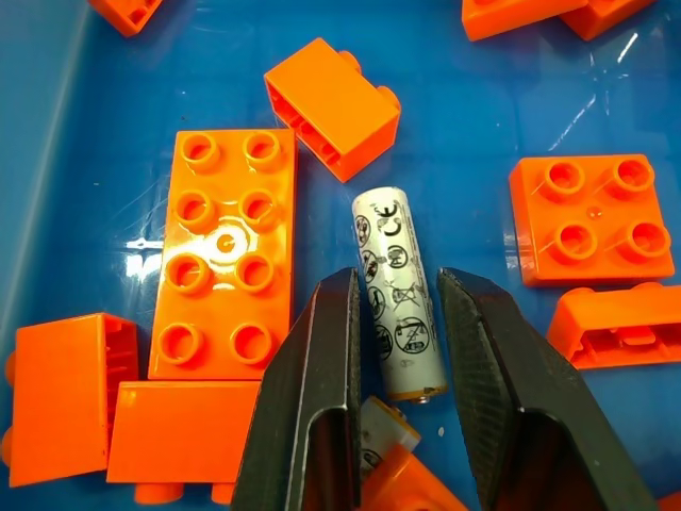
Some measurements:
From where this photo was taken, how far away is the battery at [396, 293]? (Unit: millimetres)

I'd estimate 98 millimetres.

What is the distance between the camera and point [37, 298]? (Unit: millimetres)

Approximately 106 millimetres.

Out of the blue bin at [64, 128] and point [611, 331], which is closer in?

Closer: point [611, 331]

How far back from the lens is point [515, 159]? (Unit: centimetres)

12 centimetres, roughly.

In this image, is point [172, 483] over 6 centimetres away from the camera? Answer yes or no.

yes

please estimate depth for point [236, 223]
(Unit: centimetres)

About 10 centimetres from the camera.

